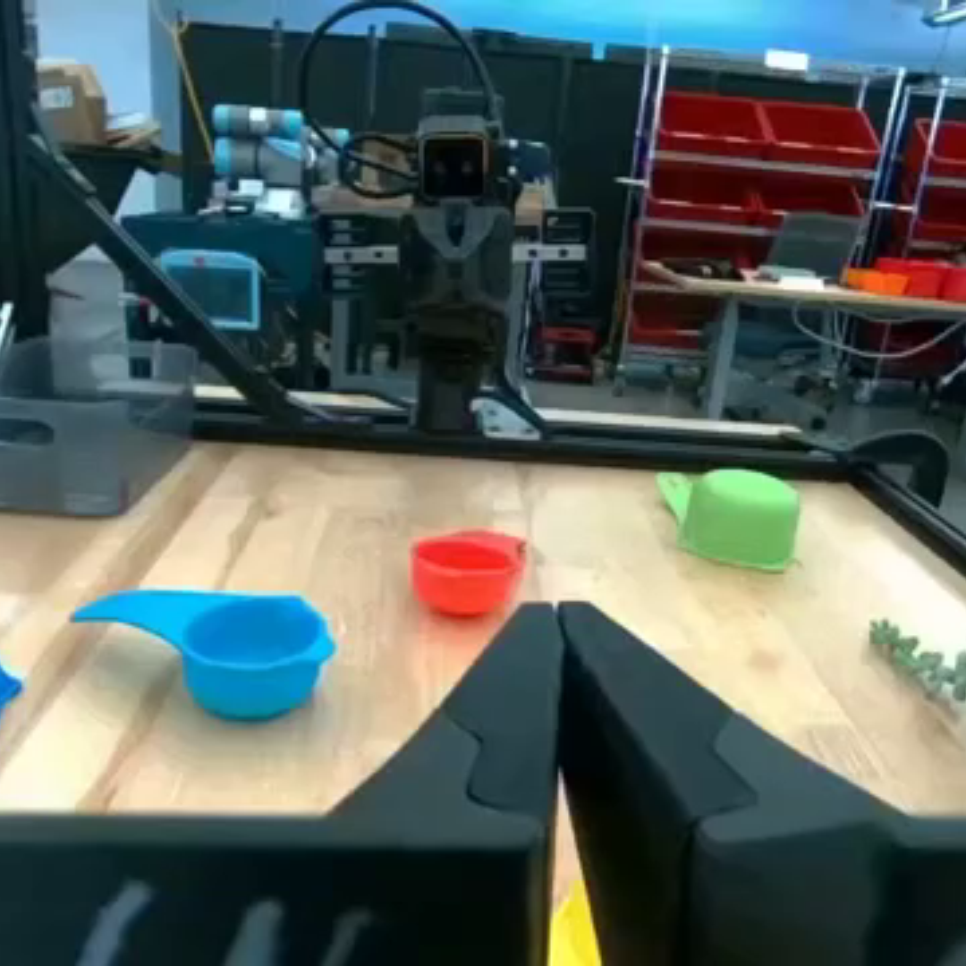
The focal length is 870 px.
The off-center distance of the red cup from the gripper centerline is 0.3 in to the left.
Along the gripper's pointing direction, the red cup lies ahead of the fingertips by 14.1 in.
